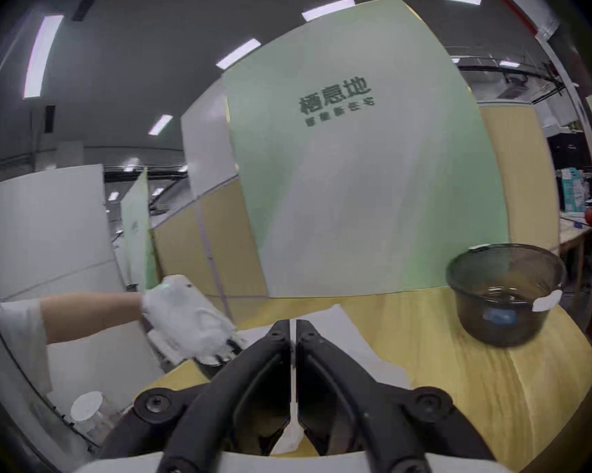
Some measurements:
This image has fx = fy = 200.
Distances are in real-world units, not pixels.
The point at (126,203) lies at a distance from the point at (183,133) of about 1.72 m.
Between the point at (376,355) and the point at (430,175), the one lying at greater depth is the point at (430,175).
Between the point at (126,203) and the point at (183,177), the one that lies farther from the camera is the point at (183,177).
distance from the point at (430,175) to the point at (183,177) is roughly 7.10 m
The estimated depth of the point at (183,133) from the camera is 1.16 m.
The estimated depth of the point at (383,290) from the camera is 0.72 m.
As the crow flies, the point at (383,290) to the point at (376,355) is 0.36 m.
